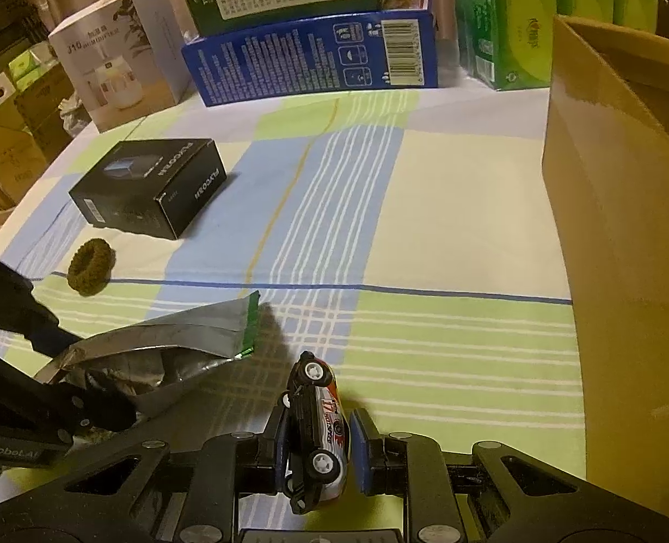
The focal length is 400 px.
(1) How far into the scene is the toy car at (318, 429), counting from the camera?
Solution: The depth is 126 millimeters.
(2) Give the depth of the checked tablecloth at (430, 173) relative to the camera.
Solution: Looks like 299 millimeters.
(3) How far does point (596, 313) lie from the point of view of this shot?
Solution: The camera is 162 millimeters from point (596, 313).
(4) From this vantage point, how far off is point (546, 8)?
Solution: About 308 millimeters from the camera.
